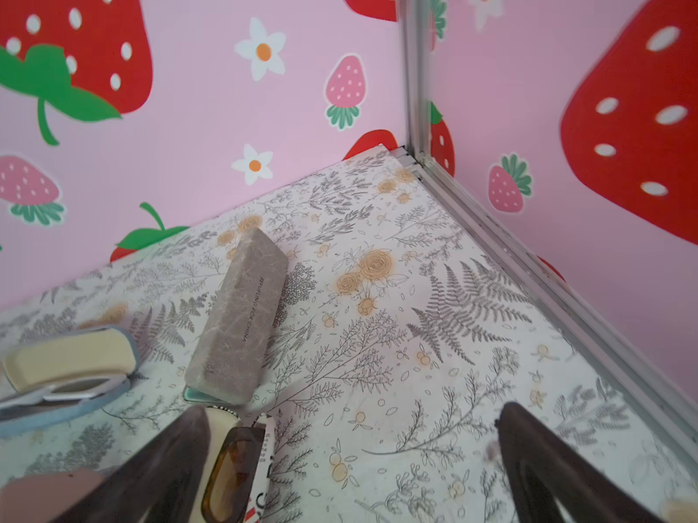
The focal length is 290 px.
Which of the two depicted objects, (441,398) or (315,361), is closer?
(441,398)

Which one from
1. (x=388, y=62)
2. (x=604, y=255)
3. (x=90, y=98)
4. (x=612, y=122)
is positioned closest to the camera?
(x=612, y=122)

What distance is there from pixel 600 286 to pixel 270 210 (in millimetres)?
437

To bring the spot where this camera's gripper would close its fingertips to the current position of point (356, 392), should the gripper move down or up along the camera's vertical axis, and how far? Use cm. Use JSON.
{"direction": "down", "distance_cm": 6.9}

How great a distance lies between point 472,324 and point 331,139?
35.7 cm

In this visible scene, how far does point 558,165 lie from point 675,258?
112mm

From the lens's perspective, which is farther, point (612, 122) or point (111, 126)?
point (111, 126)

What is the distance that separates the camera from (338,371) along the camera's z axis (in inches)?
11.90

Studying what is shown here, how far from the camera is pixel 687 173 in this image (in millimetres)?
188

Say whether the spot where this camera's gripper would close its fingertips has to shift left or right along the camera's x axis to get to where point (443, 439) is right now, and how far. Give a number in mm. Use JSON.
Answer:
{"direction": "right", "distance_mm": 79}

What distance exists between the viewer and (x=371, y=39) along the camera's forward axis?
1.398ft

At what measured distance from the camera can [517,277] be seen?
1.107 ft

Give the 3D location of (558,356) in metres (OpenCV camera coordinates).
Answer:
(0.197, 0.083, 0.275)

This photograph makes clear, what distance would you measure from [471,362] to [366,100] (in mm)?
400

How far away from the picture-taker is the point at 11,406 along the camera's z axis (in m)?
0.297

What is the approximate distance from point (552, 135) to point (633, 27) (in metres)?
0.089

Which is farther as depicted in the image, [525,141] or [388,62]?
[388,62]

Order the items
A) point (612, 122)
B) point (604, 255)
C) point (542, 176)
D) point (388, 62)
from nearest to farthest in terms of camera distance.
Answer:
1. point (612, 122)
2. point (604, 255)
3. point (542, 176)
4. point (388, 62)

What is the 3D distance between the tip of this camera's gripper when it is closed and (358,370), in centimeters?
21.1

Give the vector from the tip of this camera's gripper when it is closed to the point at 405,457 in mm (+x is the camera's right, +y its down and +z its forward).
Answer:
(46, 104, 153)

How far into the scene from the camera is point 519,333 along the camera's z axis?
0.962 ft

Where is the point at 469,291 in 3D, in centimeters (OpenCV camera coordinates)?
(13.6, 3.1, 33.2)

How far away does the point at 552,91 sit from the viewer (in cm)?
25.6

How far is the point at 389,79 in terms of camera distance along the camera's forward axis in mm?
471

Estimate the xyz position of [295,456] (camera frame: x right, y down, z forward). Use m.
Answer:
(-0.048, 0.162, 0.264)

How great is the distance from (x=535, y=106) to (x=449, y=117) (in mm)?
144

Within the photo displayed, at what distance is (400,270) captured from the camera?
36.6 centimetres
